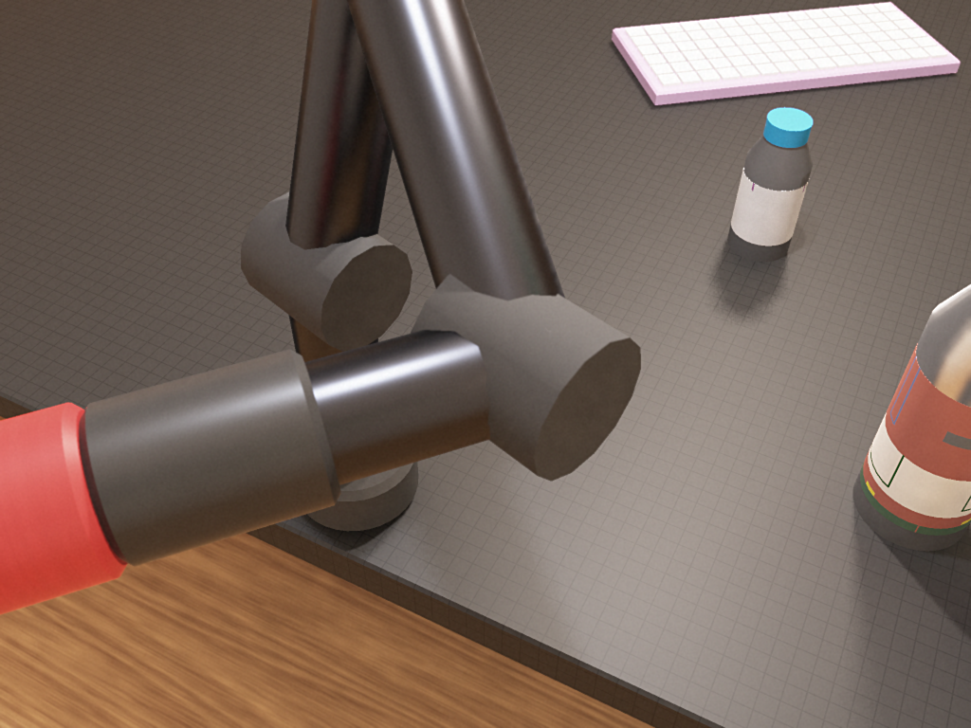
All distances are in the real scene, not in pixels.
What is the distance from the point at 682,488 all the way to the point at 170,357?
1.116 feet

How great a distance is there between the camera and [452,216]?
1.029ft

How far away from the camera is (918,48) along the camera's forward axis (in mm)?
903

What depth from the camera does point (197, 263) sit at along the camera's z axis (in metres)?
0.698

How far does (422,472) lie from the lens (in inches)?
22.07

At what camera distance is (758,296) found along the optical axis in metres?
0.674

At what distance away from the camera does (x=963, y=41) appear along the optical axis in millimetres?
951

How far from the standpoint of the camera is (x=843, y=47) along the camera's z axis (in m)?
0.904

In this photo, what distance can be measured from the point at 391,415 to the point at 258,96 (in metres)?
0.658

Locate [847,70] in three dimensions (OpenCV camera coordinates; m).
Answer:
(0.334, -0.271, 0.878)

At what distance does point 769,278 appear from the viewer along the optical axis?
68.8 centimetres

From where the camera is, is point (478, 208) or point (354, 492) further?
point (354, 492)

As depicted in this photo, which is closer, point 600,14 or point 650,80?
point 650,80

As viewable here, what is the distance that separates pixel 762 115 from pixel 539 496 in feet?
1.561

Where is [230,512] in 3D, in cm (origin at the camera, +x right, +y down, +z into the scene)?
(-7.5, 4.4, 28.1)

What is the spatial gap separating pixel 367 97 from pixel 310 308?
0.307 feet

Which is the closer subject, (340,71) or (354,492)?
(340,71)
